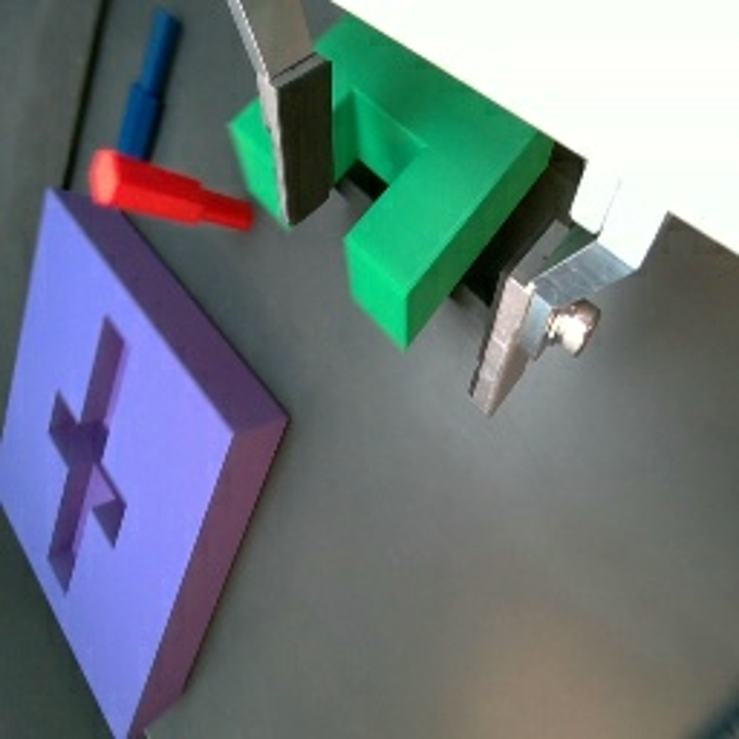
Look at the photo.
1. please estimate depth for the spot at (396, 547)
26.9 cm.
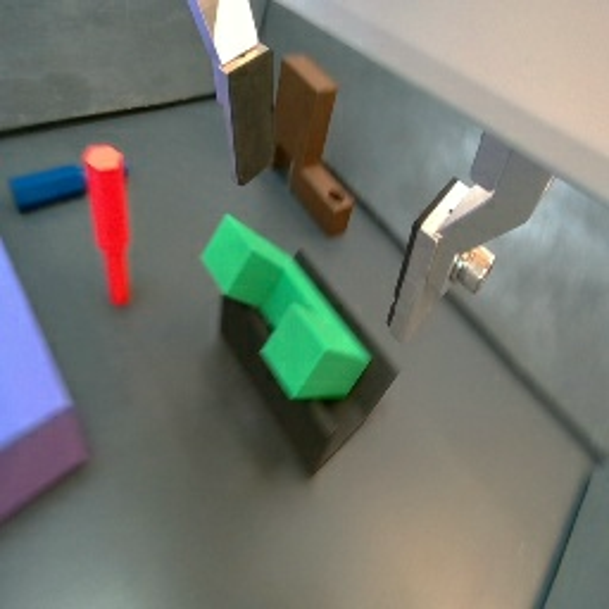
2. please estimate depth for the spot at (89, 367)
27.1 cm.
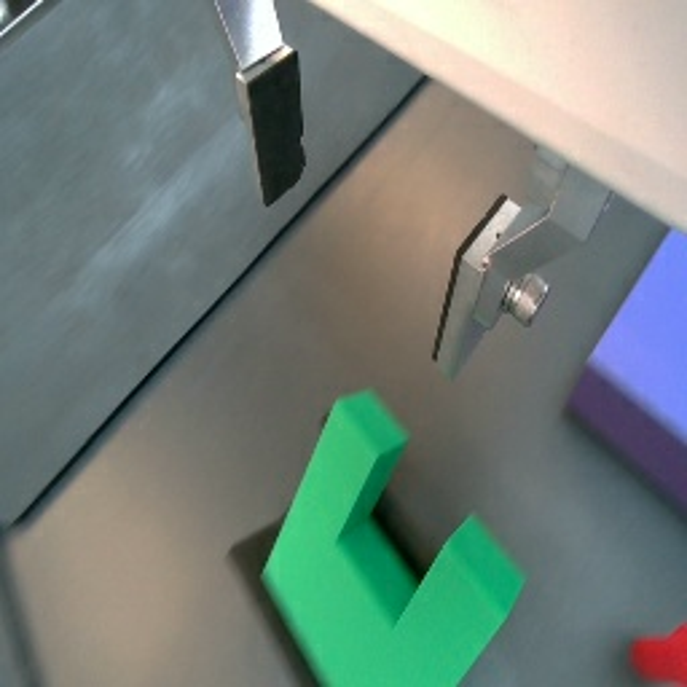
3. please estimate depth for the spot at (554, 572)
24.2 cm.
